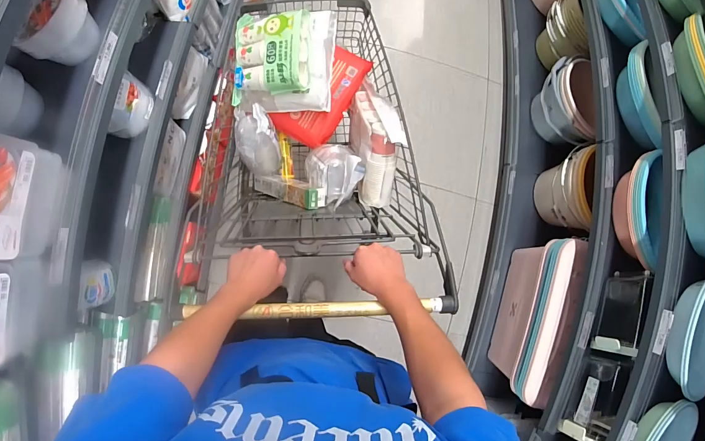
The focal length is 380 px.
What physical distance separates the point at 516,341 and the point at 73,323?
1.45 m

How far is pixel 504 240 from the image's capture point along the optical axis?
1.58 metres

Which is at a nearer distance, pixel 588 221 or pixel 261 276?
pixel 261 276

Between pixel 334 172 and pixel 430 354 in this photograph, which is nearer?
pixel 430 354

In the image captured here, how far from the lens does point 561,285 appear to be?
3.772 ft

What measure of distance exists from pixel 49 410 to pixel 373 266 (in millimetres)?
692

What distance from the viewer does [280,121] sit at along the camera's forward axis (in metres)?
1.05

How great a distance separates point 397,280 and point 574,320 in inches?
30.57

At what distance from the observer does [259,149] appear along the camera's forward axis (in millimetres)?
1023

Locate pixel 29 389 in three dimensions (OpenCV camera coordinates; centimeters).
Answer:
(-55.1, 28.9, 43.8)

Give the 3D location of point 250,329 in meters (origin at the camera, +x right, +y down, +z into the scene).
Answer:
(-0.303, 0.326, 1.087)

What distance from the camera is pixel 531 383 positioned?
3.688 ft

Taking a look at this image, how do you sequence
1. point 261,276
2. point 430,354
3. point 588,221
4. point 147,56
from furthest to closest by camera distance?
1. point 588,221
2. point 147,56
3. point 261,276
4. point 430,354

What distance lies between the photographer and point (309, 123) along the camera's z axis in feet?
3.42

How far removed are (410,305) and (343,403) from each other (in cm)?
21.1

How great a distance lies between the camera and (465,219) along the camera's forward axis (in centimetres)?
172.5

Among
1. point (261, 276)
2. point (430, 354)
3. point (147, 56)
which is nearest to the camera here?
point (430, 354)

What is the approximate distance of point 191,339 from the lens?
1.446ft

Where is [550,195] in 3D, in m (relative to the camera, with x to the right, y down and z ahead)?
(0.835, -0.122, 1.449)

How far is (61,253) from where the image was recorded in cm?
52.7

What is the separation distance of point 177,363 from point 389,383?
392 millimetres

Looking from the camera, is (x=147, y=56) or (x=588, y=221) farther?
(x=588, y=221)

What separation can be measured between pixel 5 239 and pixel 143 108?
20.11 inches
